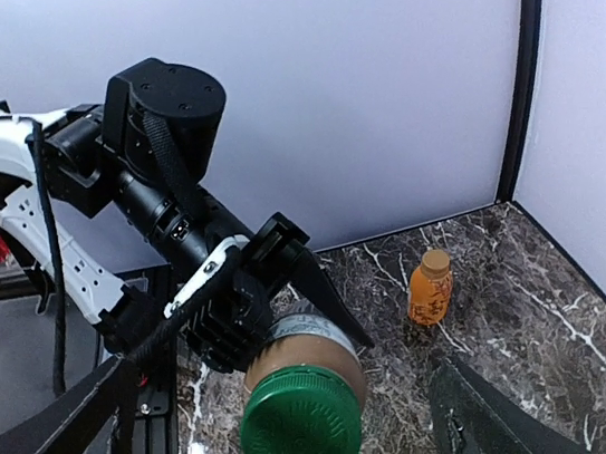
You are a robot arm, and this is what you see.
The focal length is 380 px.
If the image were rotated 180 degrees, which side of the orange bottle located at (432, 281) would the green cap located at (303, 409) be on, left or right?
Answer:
right
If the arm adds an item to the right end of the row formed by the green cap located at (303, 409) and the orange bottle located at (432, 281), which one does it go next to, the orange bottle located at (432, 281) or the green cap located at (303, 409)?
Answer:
the orange bottle
